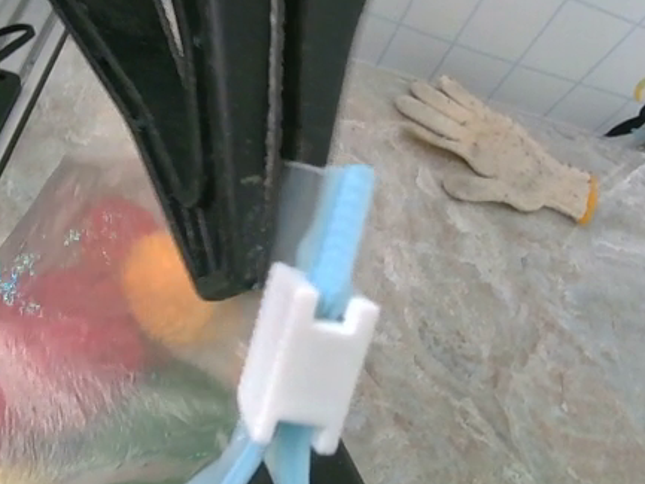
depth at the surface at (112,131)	496 millimeters.
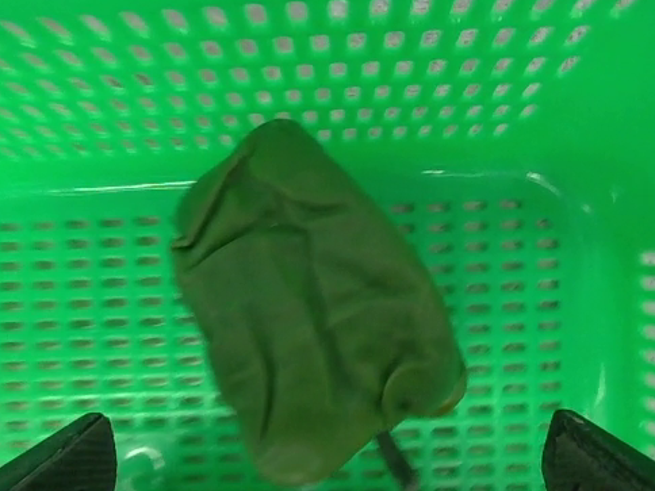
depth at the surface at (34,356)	174 millimeters.
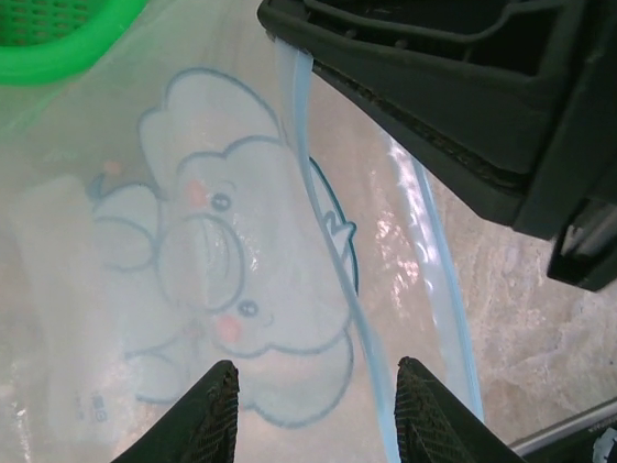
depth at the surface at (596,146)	67 millimeters.
